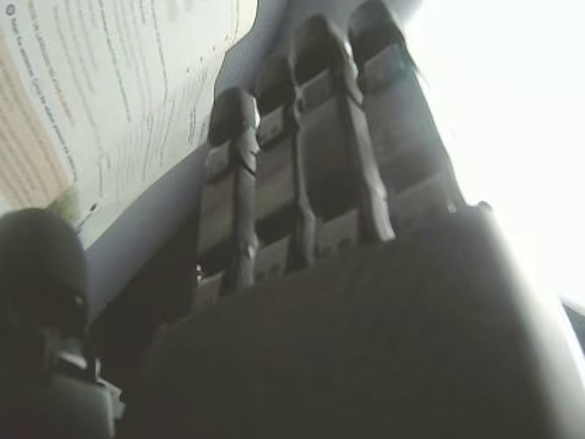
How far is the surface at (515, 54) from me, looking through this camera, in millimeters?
I'd say 504 millimeters.
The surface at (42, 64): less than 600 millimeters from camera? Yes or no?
Yes.
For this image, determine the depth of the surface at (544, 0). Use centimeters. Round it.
Its depth is about 46 centimeters.
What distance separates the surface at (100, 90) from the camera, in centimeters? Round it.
Somewhere near 33 centimeters.
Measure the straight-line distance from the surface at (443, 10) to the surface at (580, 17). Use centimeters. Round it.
That's roughly 13 centimeters.
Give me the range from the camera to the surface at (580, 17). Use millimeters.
That's 451 millimeters.
